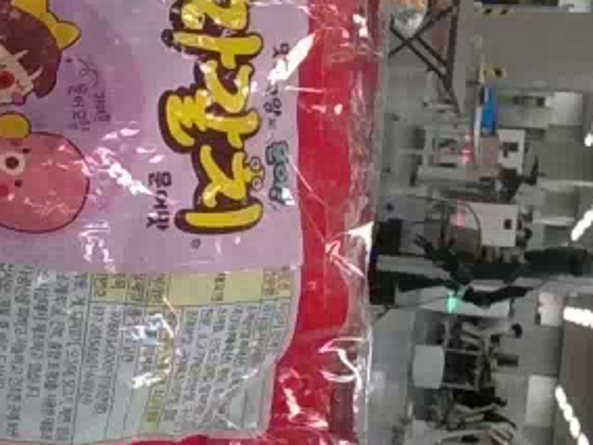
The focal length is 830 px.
Tell me the distance between the point at (178, 130) and the point at (303, 354). [inches] 3.0 inches.
distance the point at (339, 333) and the point at (376, 74)
[inches] 3.1 inches.
Distance to the point at (376, 74) exceeds distance to the point at (188, 270) by how much? [inches] 1.5 inches.
Let me check the distance from the point at (188, 270) to the point at (145, 74). [inches] 2.0 inches.
what is distance of the point at (145, 74) to the camera
[inches] 7.9 inches.
how far away is the point at (303, 354) from the camera in this shot
[inches] 9.4 inches.
At what distance from the camera does the point at (92, 239) appear? [inches] 7.8 inches.
